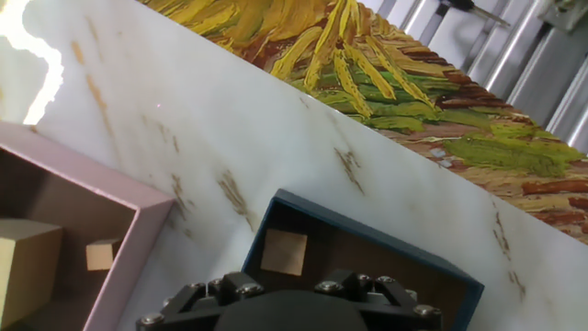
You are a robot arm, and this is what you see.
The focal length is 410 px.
Question: Looking through the camera, which side of the small wooden block at (x=285, y=248) does the pale wooden block at (x=29, y=238) not sit on, left or right?
Answer: right

Question: Which way would a fan aimed from the small wooden block at (x=285, y=248) at the pale wooden block at (x=29, y=238) push the air, right or left as seen by the camera?
Answer: left

